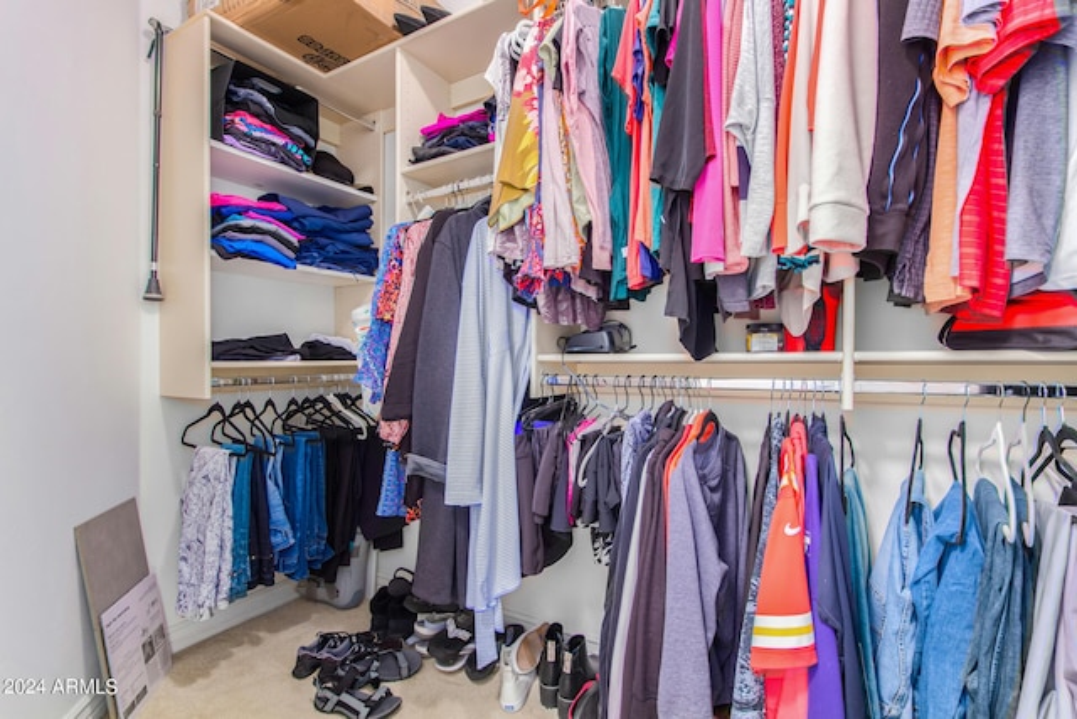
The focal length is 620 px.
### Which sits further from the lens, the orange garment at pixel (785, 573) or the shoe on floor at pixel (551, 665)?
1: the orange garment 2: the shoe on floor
2

